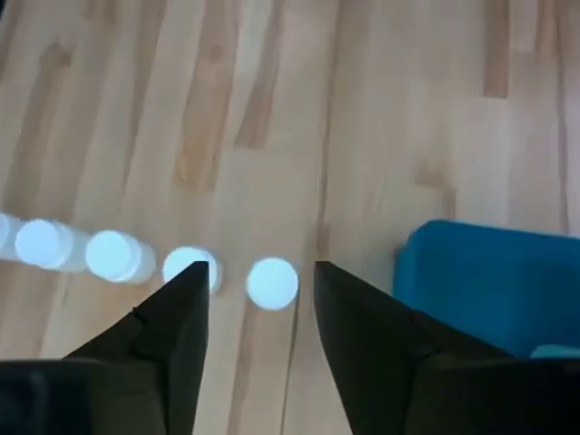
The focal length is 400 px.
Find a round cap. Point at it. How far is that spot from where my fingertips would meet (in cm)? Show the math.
Where the fingertips would meet: pixel (271, 281), depth: about 10.9 cm
Round cap: pixel (273, 277), depth: about 28.8 cm
Forward = object depth - fingertip depth = 28.8 - 10.9 = 17.9 cm
Right of the fingertips: about 1.9 cm
Down from the fingertips: about 2.8 cm
Distance = sqrt(forward^2 + right^2 + down^2) = sqrt(17.9^2 + 1.9^2 + 2.8^2) = 18.2 cm
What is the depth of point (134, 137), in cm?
39.9
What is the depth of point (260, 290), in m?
0.29
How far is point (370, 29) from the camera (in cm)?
40.4
